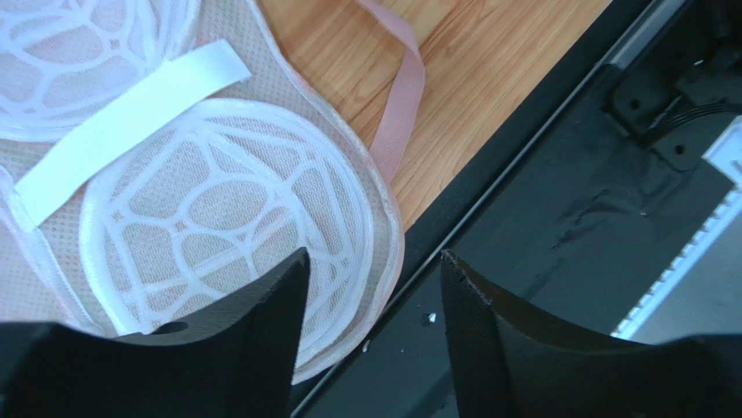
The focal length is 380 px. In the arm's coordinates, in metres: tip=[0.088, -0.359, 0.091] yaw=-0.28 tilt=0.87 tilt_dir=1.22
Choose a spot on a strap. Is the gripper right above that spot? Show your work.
Strap: pixel (210, 68)
Where the gripper would land: (364, 244)
Offset right in the image: about -0.086 m
Offset up in the image: about 0.097 m
Image right, in the arm's axes = (cos(yaw), sin(yaw)) = (cos(-0.28), sin(-0.28)) = (0.961, -0.276)
Image up, in the arm's axes = (-sin(yaw), cos(yaw)) = (0.276, 0.961)
Move = offset right * image right + offset up * image up = -0.086 * (0.961, -0.276) + 0.097 * (0.276, 0.961) = (-0.056, 0.117) m
New position = tip + move = (0.088, -0.359) + (-0.056, 0.117) = (0.032, -0.242) m
Length of the move = sqrt((-0.056)^2 + 0.117^2) = 0.130 m
Lined up (within 0.02 m)? 0.130 >= 0.02, so no
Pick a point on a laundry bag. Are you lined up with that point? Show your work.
Laundry bag: pixel (186, 169)
Where the gripper would land: (364, 244)
Offset right in the image: about -0.097 m
Offset up in the image: about 0.041 m
Image right, in the arm's axes = (cos(yaw), sin(yaw)) = (cos(-0.28), sin(-0.28)) = (0.961, -0.276)
Image up, in the arm's axes = (-sin(yaw), cos(yaw)) = (0.276, 0.961)
Move = offset right * image right + offset up * image up = -0.097 * (0.961, -0.276) + 0.041 * (0.276, 0.961) = (-0.082, 0.066) m
New position = tip + move = (0.088, -0.359) + (-0.082, 0.066) = (0.006, -0.293) m
Length of the move = sqrt((-0.082)^2 + 0.066^2) = 0.105 m
Lined up (within 0.02 m)? 0.105 >= 0.02, so no
